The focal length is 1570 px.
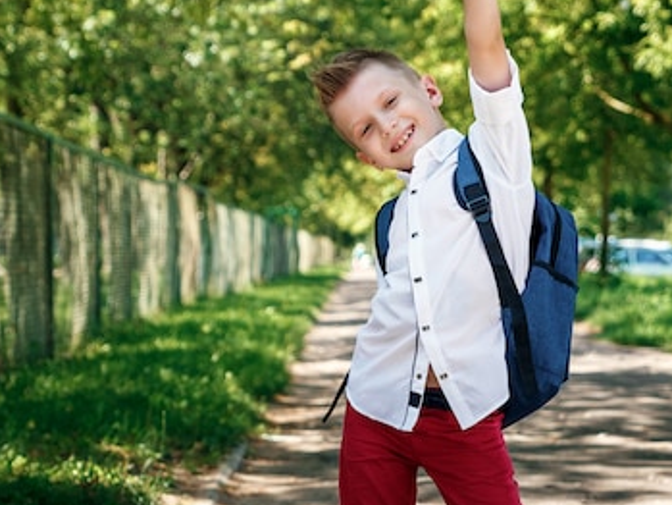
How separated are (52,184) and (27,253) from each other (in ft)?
4.40

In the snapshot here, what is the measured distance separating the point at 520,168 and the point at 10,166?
9886mm

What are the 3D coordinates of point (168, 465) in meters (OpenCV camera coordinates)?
(-0.90, 1.14, 8.48)

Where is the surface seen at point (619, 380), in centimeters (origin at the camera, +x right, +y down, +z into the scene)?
(255, 115, 1407)

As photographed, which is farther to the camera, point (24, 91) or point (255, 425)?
point (24, 91)

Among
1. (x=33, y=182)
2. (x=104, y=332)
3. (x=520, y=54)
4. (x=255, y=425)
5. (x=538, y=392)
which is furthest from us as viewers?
(x=520, y=54)

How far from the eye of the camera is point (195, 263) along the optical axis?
2721cm

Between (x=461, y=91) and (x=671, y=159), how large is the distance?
4.85 m

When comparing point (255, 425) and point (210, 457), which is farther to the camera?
point (255, 425)

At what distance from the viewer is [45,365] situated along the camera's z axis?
42.7 ft

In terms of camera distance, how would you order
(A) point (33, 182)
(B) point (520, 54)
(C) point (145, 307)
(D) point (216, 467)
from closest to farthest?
(D) point (216, 467), (A) point (33, 182), (C) point (145, 307), (B) point (520, 54)

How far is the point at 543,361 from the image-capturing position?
11.5 ft

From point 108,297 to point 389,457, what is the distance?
48.1 feet

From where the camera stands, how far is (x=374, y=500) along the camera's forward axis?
3.62 metres

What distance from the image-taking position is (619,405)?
1197 centimetres

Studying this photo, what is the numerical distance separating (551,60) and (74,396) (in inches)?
746

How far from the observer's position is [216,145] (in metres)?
36.8

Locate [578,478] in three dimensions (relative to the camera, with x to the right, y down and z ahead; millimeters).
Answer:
(1308, 1220, 8451)

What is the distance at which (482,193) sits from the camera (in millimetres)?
3523

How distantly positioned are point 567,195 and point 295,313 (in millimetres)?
22338

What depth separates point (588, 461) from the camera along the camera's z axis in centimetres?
909

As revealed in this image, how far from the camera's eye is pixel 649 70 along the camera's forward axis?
22.6 m

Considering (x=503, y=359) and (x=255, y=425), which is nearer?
(x=503, y=359)
